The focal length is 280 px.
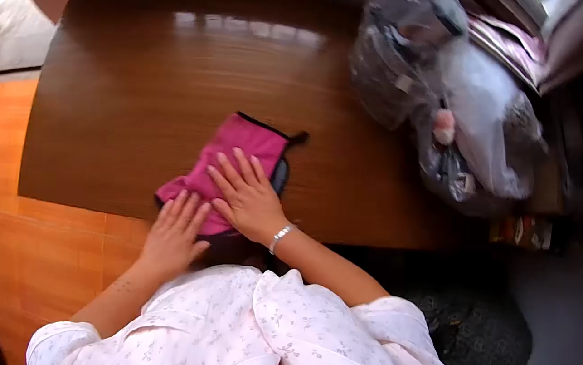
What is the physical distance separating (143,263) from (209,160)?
0.21 meters

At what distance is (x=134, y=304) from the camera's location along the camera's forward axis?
0.32m

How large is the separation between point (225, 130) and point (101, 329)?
396mm

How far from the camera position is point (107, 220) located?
1.16 meters

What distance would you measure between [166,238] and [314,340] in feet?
1.05

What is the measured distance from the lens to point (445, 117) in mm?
515

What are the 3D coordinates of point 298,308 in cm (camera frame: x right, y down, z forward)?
(1.1, 13.0, 27.0)

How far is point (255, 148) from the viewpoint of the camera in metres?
0.52

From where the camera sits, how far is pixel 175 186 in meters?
0.47

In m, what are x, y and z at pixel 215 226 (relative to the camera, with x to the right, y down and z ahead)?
(-0.136, 0.079, 0.487)

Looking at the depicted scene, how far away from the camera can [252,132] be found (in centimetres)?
51.6

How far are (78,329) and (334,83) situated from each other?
62.1 cm

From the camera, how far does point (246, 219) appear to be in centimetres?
47.7

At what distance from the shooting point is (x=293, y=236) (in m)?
0.46

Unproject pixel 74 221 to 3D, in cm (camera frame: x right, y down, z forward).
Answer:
(-105.9, 19.2, 106.4)

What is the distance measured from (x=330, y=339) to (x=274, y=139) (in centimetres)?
38.6

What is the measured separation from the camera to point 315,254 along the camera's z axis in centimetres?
43.8
